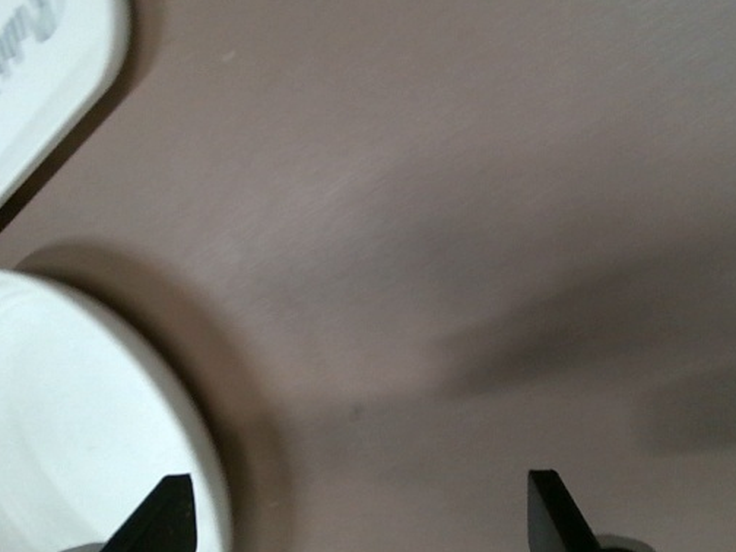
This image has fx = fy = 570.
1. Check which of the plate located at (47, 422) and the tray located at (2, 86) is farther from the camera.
The plate is deeper.
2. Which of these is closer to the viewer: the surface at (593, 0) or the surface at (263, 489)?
The surface at (593, 0), I think.
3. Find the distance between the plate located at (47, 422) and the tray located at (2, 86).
Around 168 millimeters.
